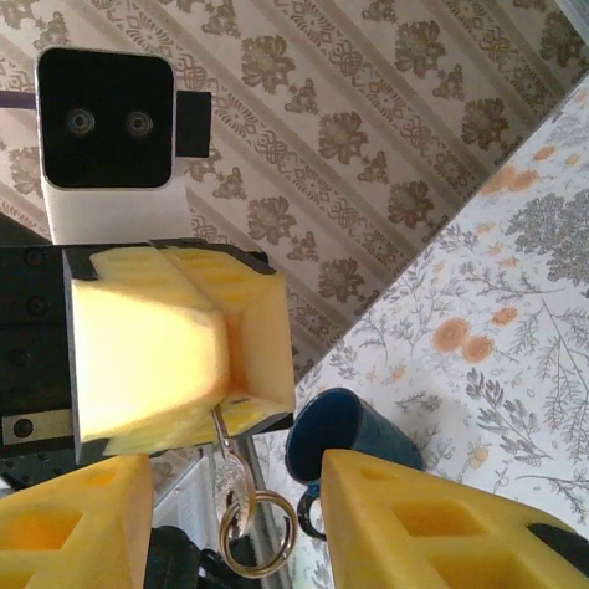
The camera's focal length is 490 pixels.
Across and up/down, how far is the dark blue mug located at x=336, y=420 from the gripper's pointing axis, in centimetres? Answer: Right 9.9 centimetres, down 23.0 centimetres
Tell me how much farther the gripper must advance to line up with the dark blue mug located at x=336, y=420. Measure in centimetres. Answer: 28.9 centimetres
